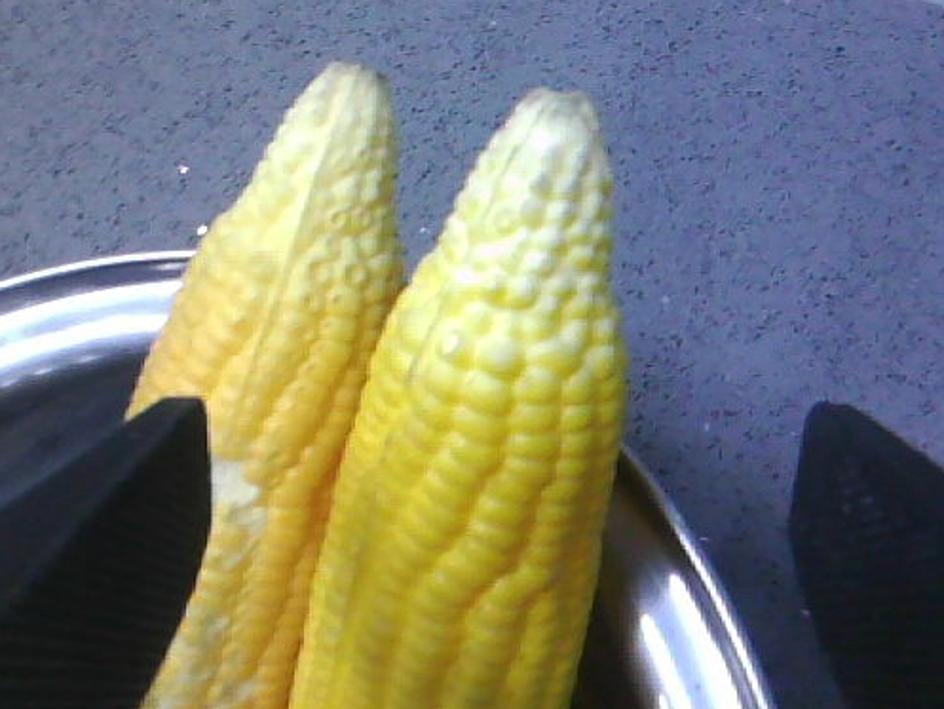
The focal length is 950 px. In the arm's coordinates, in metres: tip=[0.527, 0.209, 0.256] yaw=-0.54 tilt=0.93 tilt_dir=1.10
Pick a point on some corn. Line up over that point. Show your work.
Corn: pixel (449, 605)
Where the gripper would land: (523, 519)
Gap right in the image: about -0.013 m
Gap up in the image: about -0.010 m
Image right, in the arm's axes = (cos(yaw), sin(yaw)) = (cos(-0.54), sin(-0.54)) = (0.858, -0.514)
Image up, in the arm's axes = (-sin(yaw), cos(yaw)) = (0.514, 0.858)
Move = gap right * image right + gap up * image up = -0.013 * (0.858, -0.514) + (-0.010) * (0.514, 0.858) = (-0.016, -0.002) m
Target = tip + move = (0.527, 0.209) + (-0.016, -0.002) = (0.511, 0.207) m
Length of the move = sqrt((-0.016)^2 + (-0.002)^2) = 0.016 m
Lined up already (within 0.02 m)? 0.016 < 0.02, so yes
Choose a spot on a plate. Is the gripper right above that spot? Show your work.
Plate: pixel (14, 344)
Where the gripper would land: (523, 519)
Gap right in the image: about -0.123 m
Gap up in the image: about 0.057 m
Image right, in the arm's axes = (cos(yaw), sin(yaw)) = (cos(-0.54), sin(-0.54)) = (0.858, -0.514)
Image up, in the arm's axes = (-sin(yaw), cos(yaw)) = (0.514, 0.858)
Move = gap right * image right + gap up * image up = -0.123 * (0.858, -0.514) + 0.057 * (0.514, 0.858) = (-0.076, 0.112) m
Target = tip + move = (0.527, 0.209) + (-0.076, 0.112) = (0.451, 0.321) m
Length of the move = sqrt((-0.076)^2 + 0.112^2) = 0.135 m
Lined up (within 0.02 m)? 0.135 >= 0.02, so no
